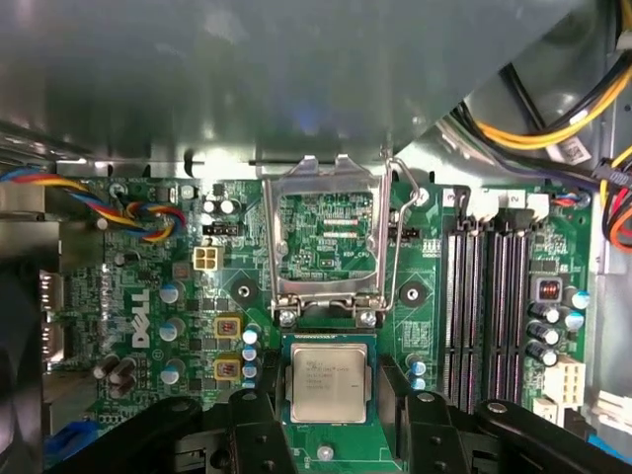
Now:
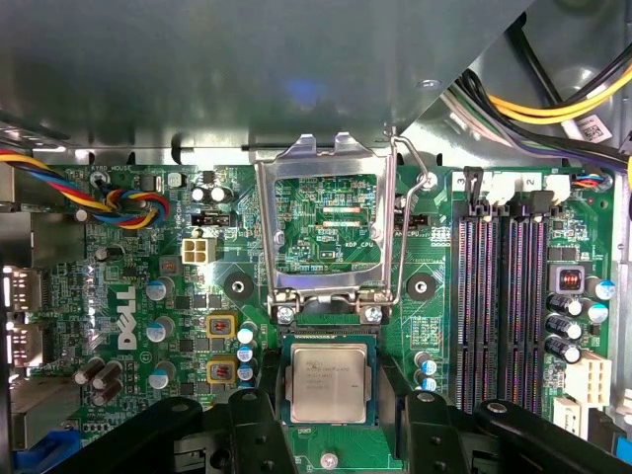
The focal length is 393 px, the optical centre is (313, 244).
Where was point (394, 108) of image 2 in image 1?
[389, 134]
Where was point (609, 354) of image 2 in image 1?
[585, 358]
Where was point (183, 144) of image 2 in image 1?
[194, 158]
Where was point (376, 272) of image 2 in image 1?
[372, 279]
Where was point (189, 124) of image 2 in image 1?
[201, 141]
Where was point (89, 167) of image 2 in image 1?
[108, 179]
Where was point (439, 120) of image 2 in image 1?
[432, 140]
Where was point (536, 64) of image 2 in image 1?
[522, 90]
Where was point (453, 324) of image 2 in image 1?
[442, 329]
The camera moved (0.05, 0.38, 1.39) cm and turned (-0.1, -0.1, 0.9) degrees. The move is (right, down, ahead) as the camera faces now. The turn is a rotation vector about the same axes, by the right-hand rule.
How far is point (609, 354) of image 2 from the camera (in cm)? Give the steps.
Match in image 1: (585, 358)
Lens distortion: small
Corrected for the turn = (585, 358) rotated by (0.1, 0.1, -0.9) degrees = (588, 353)
Shift in x = 588 - 609 = -21 px
Pixels from centre = 588 - 313 = 275 px
Depth = (focal length · move right - pixels from centre · move ahead) / shift = (393 · 0.05 - 275 · 1.39) / (-21) = (19.65 - 382.25) / (-21) = -362.6 / (-21) = 17.3 cm
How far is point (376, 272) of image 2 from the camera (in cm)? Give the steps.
Match in image 1: (372, 279)
Lens distortion: small
Corrected for the turn = (372, 279) rotated by (0.1, 0.1, -0.9) degrees = (373, 277)
Shift in y = 277 - 272 = 5 px, too small to triangulate
Depth ≈ 15.5 cm
